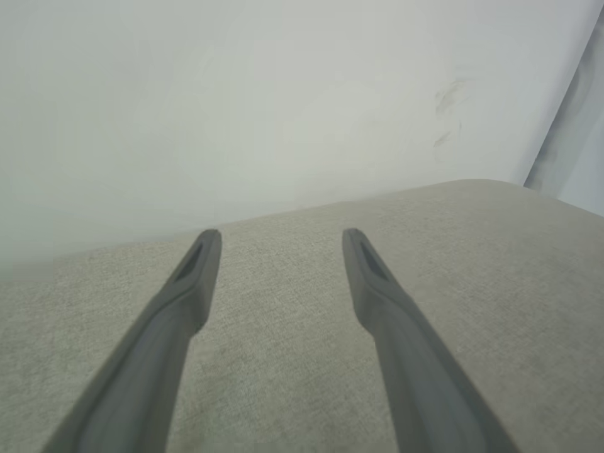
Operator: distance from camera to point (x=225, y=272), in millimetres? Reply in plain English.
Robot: Point (x=225, y=272) sits 241 mm from the camera.
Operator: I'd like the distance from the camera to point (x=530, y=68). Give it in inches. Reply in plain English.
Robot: The camera is separated from point (x=530, y=68) by 27.6 in.
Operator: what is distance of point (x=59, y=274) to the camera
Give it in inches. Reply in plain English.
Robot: Point (x=59, y=274) appears at a camera distance of 9.1 in.
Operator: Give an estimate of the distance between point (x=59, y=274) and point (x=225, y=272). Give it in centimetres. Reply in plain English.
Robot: Point (x=59, y=274) and point (x=225, y=272) are 12.8 cm apart.
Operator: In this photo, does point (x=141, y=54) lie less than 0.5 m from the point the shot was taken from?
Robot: Yes.
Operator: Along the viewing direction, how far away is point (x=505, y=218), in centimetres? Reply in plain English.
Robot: The range from the camera to point (x=505, y=218) is 37.2 cm.
